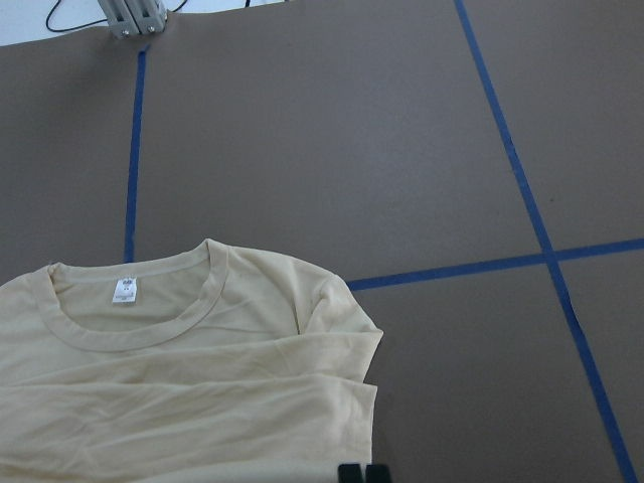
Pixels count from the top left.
How far away does the surface at column 169, row 28 sit from the point where this was shot, in cm?
approx. 59.9 centimeters
Camera-to-surface at column 573, row 310 range, in cm?
approx. 40.0 centimeters
Give the depth of the surface at column 385, row 324 relative to the camera. (in cm)
approx. 40.9 centimeters
Figure out whether the surface at column 461, row 215 or the surface at column 20, row 168 is nearer the camera.
the surface at column 461, row 215
